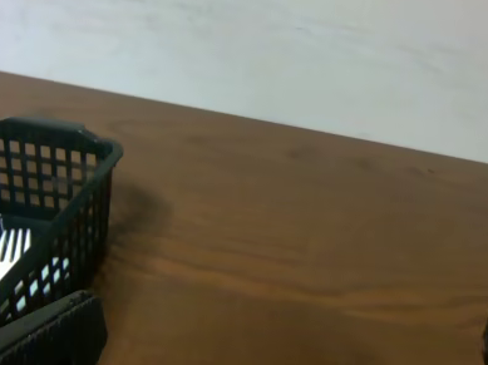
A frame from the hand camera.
(1) distance left right from fingers to the black basket located at (11, 173)? A rough figure will do. Tell me briefly.
Solution: My estimate is 23cm to the left.
(2) What's the approach distance from the fingertips to the black basket located at (11, 173)? A rough figure will do. Tell me briefly.
Solution: 23cm or so.
